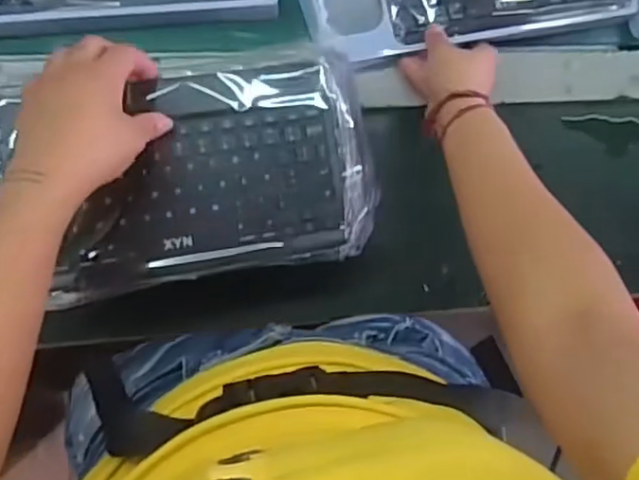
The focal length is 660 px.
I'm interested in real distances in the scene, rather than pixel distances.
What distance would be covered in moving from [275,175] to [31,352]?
0.701 ft

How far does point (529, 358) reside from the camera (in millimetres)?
366

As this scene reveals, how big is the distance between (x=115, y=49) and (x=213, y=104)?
0.079 metres

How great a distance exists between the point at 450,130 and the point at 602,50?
0.882ft

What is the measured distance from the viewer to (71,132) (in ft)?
1.392

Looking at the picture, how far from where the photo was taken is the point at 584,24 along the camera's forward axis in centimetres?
64.2

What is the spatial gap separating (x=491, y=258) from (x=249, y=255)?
0.656 ft

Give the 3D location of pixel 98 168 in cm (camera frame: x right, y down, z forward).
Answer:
(-13.5, -4.5, 43.0)

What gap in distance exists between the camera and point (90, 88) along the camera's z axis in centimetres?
44.8

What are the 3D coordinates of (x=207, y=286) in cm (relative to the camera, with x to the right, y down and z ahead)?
(-13.1, 5.4, 81.9)

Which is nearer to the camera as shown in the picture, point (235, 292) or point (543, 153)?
point (543, 153)

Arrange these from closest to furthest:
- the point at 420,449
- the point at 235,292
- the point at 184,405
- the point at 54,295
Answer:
the point at 420,449 < the point at 184,405 < the point at 54,295 < the point at 235,292

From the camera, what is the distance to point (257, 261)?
1.773 feet

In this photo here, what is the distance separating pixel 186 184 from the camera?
1.718ft

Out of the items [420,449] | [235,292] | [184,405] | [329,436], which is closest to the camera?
[420,449]

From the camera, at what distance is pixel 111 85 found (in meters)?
0.461

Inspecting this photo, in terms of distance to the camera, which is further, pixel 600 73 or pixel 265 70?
pixel 600 73

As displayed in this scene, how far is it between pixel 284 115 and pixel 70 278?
7.91 inches

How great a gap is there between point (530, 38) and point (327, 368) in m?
0.419

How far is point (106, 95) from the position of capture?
454 millimetres

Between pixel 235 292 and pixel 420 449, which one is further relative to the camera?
pixel 235 292

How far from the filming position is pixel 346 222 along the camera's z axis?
1.746ft

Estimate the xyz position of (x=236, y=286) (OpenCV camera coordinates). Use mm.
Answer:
(-98, 55, 828)
